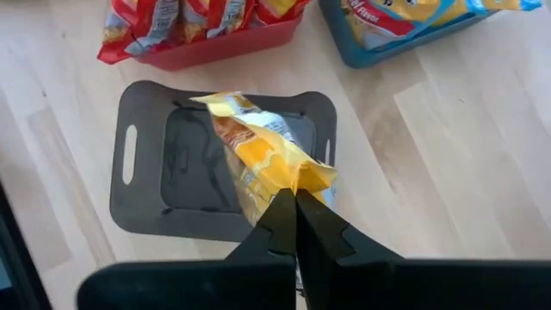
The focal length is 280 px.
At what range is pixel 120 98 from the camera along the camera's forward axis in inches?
13.10

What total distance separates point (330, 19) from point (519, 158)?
271 mm

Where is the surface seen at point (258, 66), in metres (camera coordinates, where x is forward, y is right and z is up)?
(0.330, -0.018, 0.105)

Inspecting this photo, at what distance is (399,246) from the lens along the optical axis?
1.052ft

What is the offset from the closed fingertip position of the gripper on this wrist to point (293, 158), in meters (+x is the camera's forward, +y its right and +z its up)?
(0.004, -0.003, 0.017)

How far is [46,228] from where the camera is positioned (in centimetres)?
33.2

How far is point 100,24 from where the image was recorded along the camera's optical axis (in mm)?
335

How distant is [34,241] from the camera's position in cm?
33.3

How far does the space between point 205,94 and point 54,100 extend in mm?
185

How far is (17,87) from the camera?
13.24 inches

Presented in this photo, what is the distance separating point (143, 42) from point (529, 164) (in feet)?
1.416

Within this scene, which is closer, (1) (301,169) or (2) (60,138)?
(1) (301,169)

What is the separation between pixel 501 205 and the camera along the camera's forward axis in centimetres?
31.8

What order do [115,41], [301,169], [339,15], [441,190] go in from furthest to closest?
[441,190]
[339,15]
[115,41]
[301,169]

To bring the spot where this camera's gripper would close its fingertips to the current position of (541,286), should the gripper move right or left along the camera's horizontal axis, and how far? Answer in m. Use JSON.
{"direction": "right", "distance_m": 0.025}

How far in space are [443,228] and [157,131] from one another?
1.164ft

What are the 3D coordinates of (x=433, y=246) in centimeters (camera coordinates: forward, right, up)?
(32.0, 18.4, -10.6)

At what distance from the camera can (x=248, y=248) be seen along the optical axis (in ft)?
0.205

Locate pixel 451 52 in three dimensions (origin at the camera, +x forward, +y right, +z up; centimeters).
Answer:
(32.4, 20.8, 12.1)

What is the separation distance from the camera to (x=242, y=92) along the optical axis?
33.0 centimetres

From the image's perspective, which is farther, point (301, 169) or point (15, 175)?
point (15, 175)

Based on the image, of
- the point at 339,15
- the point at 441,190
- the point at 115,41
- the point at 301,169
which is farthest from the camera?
the point at 441,190

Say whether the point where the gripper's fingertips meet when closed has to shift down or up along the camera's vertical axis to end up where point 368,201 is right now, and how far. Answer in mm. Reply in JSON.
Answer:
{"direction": "down", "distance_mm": 35}

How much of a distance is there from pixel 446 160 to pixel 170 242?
33.7 centimetres

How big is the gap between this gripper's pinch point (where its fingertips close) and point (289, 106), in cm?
23.1

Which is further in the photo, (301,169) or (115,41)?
(115,41)

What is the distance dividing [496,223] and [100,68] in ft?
1.647
